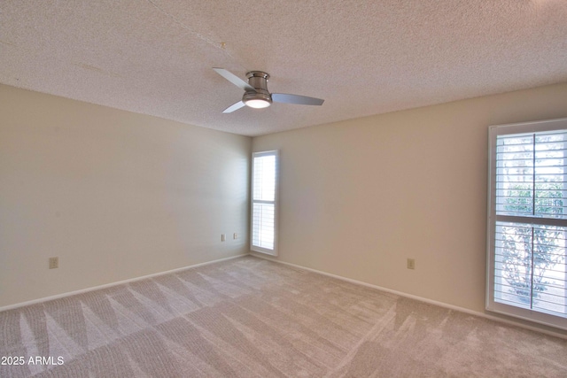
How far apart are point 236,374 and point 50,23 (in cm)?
261

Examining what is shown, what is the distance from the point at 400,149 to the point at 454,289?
171cm

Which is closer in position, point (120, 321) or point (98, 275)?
point (120, 321)

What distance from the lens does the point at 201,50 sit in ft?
6.16

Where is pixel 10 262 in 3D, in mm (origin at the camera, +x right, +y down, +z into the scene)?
(-2846, 766, 2676)

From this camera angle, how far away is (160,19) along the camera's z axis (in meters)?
1.56

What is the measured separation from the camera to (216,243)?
4.52 meters

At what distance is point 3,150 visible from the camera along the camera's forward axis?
2.64 m

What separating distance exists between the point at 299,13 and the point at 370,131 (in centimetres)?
228

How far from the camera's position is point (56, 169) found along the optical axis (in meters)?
2.95

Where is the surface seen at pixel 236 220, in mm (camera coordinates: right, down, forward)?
(-877, 602, 4848)

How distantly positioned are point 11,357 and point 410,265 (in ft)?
12.5

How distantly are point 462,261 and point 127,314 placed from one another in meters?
3.58

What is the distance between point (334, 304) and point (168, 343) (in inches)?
66.9

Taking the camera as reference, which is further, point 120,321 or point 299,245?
point 299,245

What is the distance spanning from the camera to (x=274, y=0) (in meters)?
1.39

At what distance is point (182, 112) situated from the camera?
348cm

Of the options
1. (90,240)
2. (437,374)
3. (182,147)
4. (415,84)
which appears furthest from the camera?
(182,147)

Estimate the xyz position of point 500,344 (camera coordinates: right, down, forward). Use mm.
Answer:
(1853, 1329, 2189)

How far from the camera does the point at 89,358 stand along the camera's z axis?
1956 mm

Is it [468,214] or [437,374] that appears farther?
[468,214]

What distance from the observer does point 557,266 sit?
2250 mm

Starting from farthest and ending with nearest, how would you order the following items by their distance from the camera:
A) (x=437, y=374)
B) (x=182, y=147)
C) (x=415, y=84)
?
(x=182, y=147), (x=415, y=84), (x=437, y=374)
